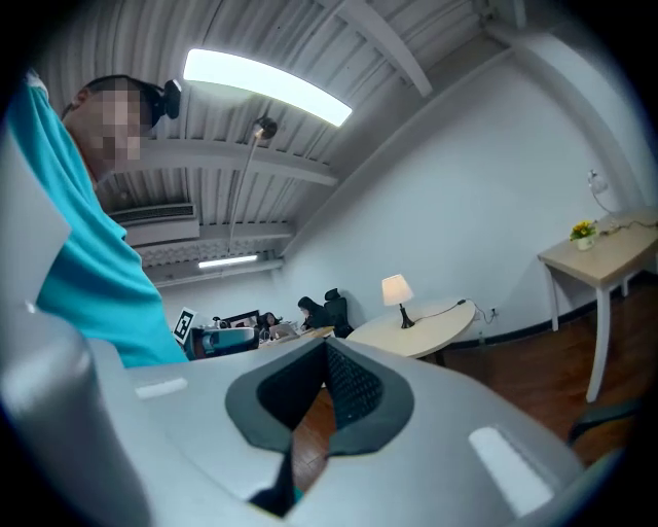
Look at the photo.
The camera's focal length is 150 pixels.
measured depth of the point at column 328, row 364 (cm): 9.6
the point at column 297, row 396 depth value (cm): 7.3
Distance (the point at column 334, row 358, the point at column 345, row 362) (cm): 1.3
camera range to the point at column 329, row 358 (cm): 9.5
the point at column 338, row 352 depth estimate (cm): 8.7
